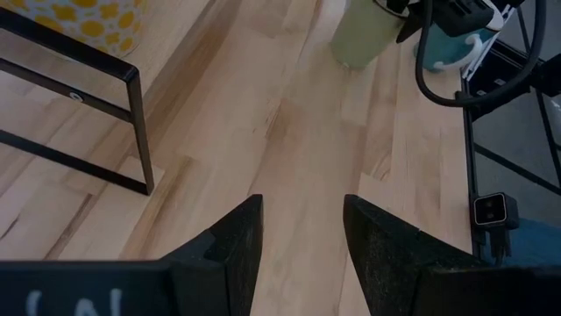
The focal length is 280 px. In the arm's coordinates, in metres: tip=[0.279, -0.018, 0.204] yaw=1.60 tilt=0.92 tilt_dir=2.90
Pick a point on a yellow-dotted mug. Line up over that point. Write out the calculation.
Yellow-dotted mug: at (102, 22)
Where the gripper would land: (221, 281)
Gap right in the picture ≈ -0.108 m
Gap up in the picture ≈ 0.109 m
Picture right, in the arm's axes = (cos(yaw), sin(yaw)) = (cos(1.60), sin(1.60)) = (-0.029, 1.000)
Picture up, in the arm's axes = (-sin(yaw), cos(yaw)) = (-1.000, -0.029)
Move = gap right × picture right + gap up × picture up = -0.108 × (-0.029, 1.000) + 0.109 × (-1.000, -0.029) = (-0.106, -0.111) m
New position = tip + move = (0.279, -0.018) + (-0.106, -0.111) = (0.173, -0.129) m
Length of the move = √((-0.106)² + (-0.111)²) = 0.153 m
Lined up before the move (within 0.02 m)? 0.153 ≥ 0.02, so no
